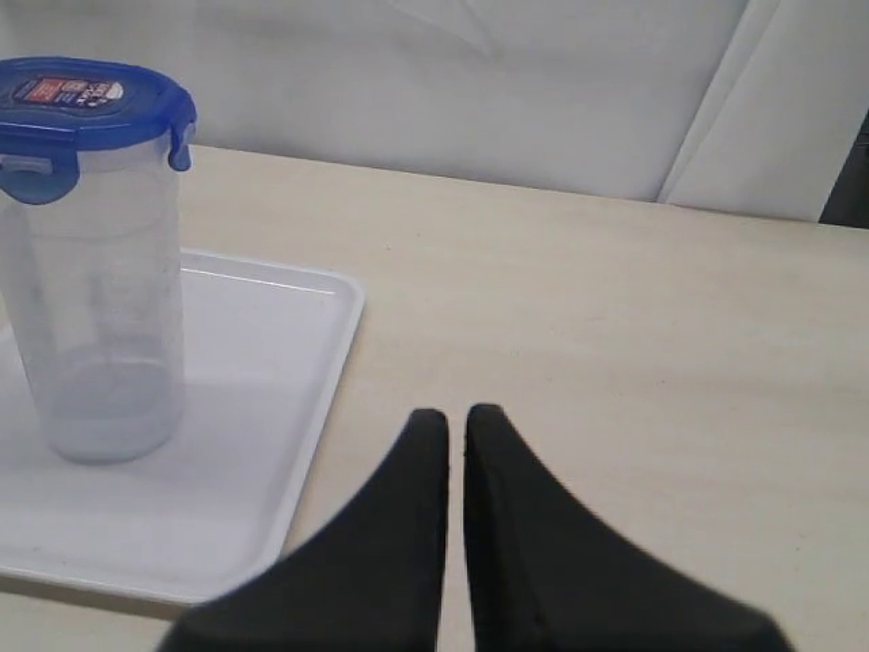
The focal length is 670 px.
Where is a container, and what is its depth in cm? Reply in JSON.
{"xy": [95, 132], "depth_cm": 24.3}
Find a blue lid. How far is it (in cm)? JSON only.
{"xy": [64, 107], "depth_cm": 25.2}
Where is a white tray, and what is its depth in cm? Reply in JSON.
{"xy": [177, 523], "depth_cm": 32.4}
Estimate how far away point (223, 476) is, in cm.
35.0
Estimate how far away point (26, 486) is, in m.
0.329
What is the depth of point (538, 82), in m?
0.673
